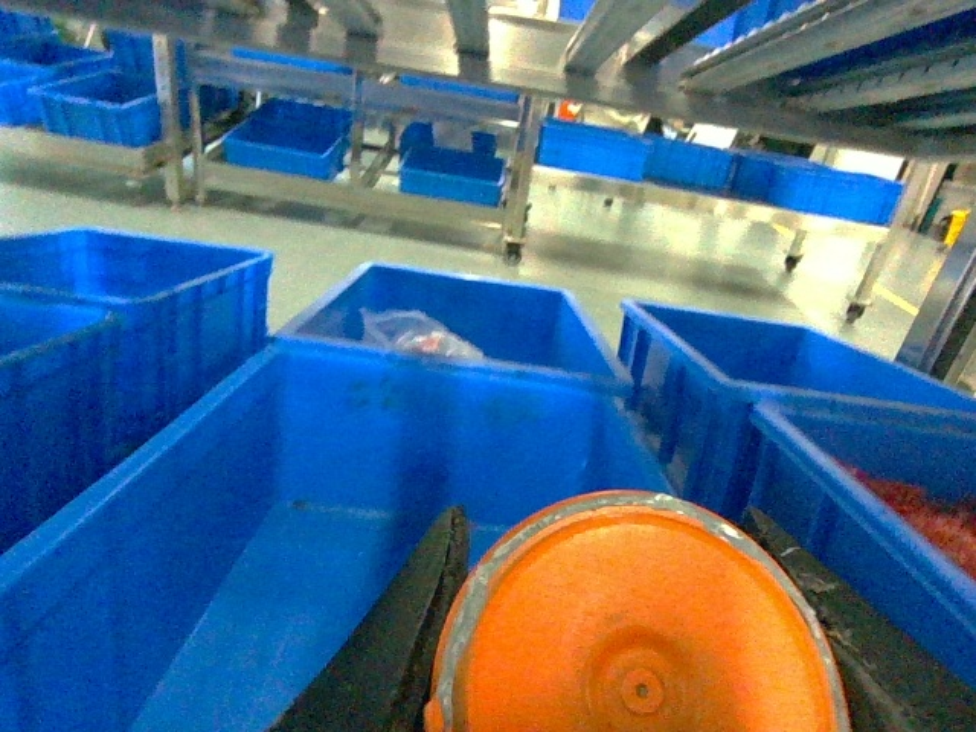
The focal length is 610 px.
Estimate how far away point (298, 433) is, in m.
0.58
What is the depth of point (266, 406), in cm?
52.5
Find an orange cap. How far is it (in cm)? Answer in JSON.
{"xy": [641, 626], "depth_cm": 6.5}
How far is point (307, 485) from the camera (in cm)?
59.0
